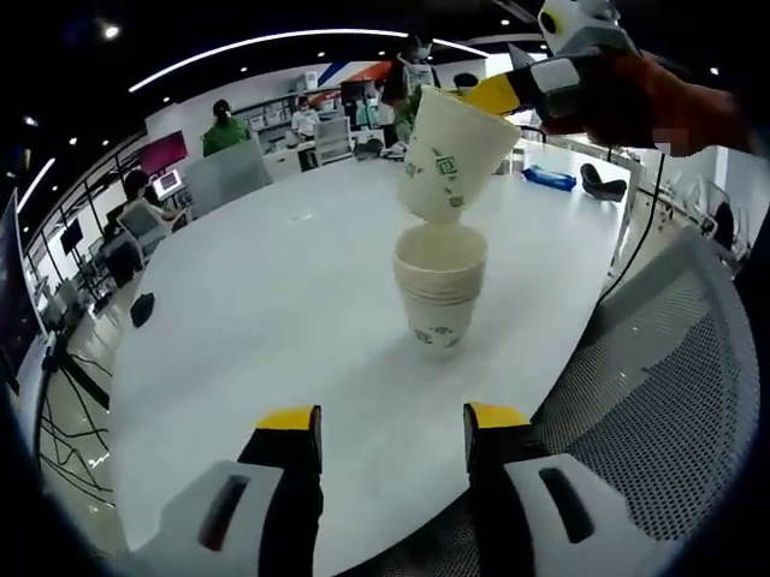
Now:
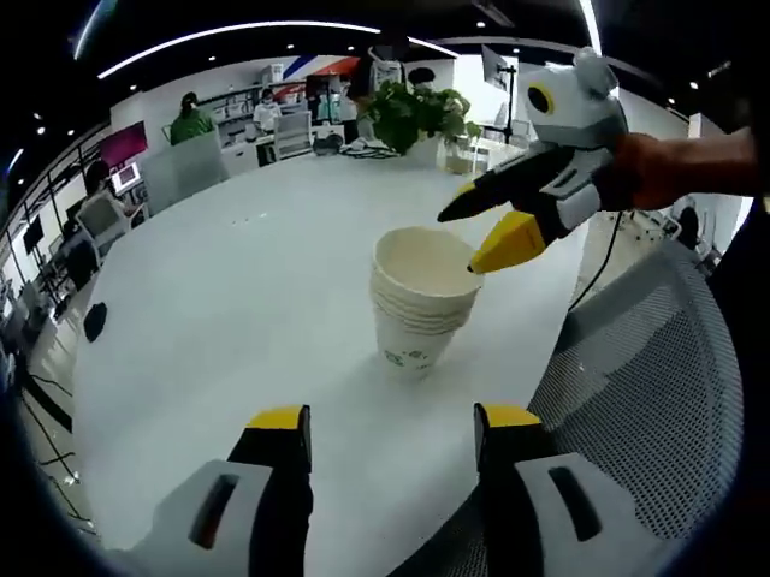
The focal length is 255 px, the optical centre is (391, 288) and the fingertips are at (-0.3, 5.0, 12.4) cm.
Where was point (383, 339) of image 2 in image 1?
[412, 320]
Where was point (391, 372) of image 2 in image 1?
[420, 349]
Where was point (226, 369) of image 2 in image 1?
[265, 353]
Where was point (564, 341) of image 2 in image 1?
[591, 335]
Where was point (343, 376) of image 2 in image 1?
[374, 354]
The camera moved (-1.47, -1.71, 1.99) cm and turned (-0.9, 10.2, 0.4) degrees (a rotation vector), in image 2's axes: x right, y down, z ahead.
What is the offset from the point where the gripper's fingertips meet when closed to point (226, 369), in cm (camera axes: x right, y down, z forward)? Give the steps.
Match in image 1: (265, 353)
Lens distortion: too large to triangulate
Depth by eye ≈ 21.8 cm
Right of the camera ≈ -17.4 cm
Down from the camera ≈ 8.5 cm
From the fingertips = (right, down, depth) - fingertips = (-17.4, 8.5, 21.8) - (-0.3, 5.0, 12.4) = (-17.1, 3.5, 9.4) cm
Between the fingers? no
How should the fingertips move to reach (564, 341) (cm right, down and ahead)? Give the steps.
Match in image 1: (591, 335)
Lens distortion: too large to triangulate
Depth by eye ≈ 26.9 cm
Right of the camera ≈ 22.4 cm
Down from the camera ≈ 6.9 cm
From the fingertips = (right, down, depth) - fingertips = (22.4, 6.9, 26.9) - (-0.3, 5.0, 12.4) = (22.7, 1.9, 14.5) cm
Between the fingers? no
